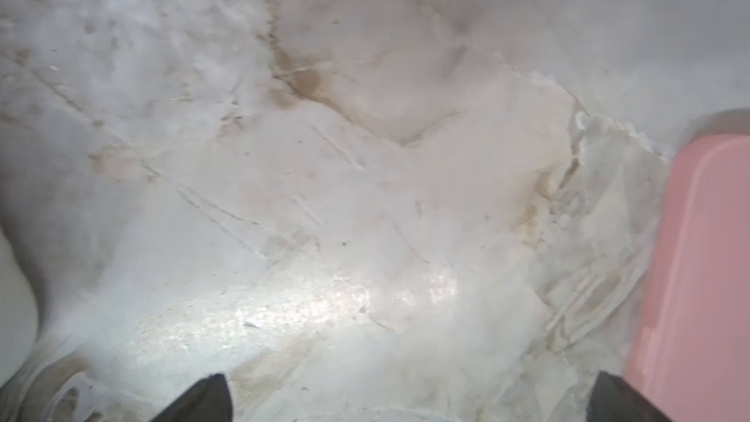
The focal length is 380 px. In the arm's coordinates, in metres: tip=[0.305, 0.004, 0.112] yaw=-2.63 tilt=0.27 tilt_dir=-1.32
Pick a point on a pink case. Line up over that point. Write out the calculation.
Pink case: pixel (748, 187)
Going straight down, the gripper lands at: (400, 244)
Offset right in the picture ≈ 0.168 m
Offset up in the picture ≈ 0.030 m
Picture right, in the arm's axes = (cos(yaw), sin(yaw)) = (cos(-2.63), sin(-2.63)) = (-0.872, -0.490)
Picture up, in the arm's axes = (-sin(yaw), cos(yaw)) = (0.490, -0.872)
Move = offset right × picture right + offset up × picture up = 0.168 × (-0.872, -0.490) + 0.030 × (0.490, -0.872) = (-0.132, -0.108) m
Target = tip + move = (0.305, 0.004) + (-0.132, -0.108) = (0.173, -0.104) m
Length of the move = √((-0.132)² + (-0.108)²) = 0.171 m
Lined up to begin with (within 0.02 m)? 0.171 ≥ 0.02, so no
